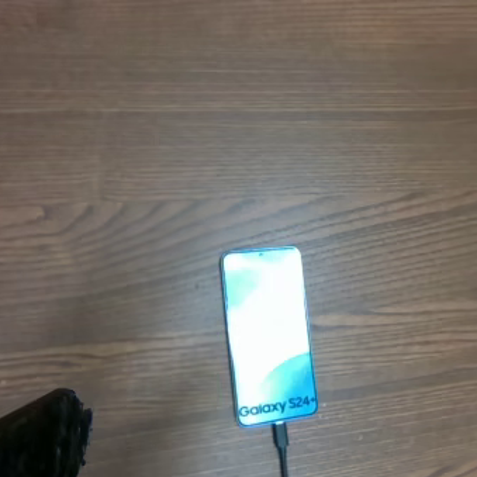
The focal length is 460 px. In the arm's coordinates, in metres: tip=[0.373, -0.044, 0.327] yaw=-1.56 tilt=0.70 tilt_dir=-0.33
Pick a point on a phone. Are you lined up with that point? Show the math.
Phone: at (268, 321)
Where the gripper would land if it went straight down: (204, 359)
Gap right in the image ≈ 0.055 m
Gap up in the image ≈ 0.035 m
Image right, in the arm's axes = (cos(yaw), sin(yaw)) = (cos(-1.56), sin(-1.56)) = (0.011, -1.000)
Image up, in the arm's axes = (-sin(yaw), cos(yaw)) = (1.000, 0.011)
Move = gap right × image right + gap up × image up = 0.055 × (0.011, -1.000) + 0.035 × (1.000, 0.011) = (0.036, -0.055) m
Target = tip + move = (0.373, -0.044) + (0.036, -0.055) = (0.409, -0.099) m
Length of the move = √(0.036² + (-0.055)²) = 0.066 m
Lined up (within 0.02 m)? 0.066 ≥ 0.02, so no
